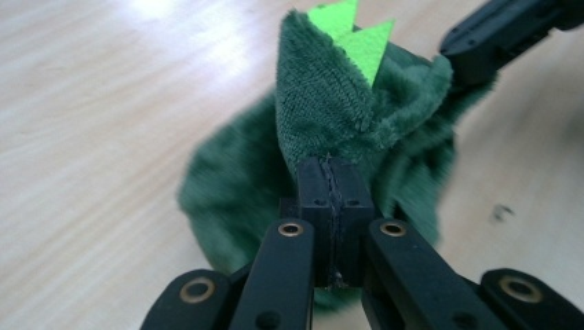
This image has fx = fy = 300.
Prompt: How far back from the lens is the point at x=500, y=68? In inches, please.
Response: approx. 5.4 inches

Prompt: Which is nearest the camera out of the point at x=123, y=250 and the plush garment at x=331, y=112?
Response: the plush garment at x=331, y=112

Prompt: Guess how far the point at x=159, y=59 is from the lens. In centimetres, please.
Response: approx. 27.1 centimetres

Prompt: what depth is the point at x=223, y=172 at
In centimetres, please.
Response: approx. 14.0 centimetres

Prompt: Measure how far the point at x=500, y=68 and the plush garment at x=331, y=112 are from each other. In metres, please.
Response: approx. 0.092 metres

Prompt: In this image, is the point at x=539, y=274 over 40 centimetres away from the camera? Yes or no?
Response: no

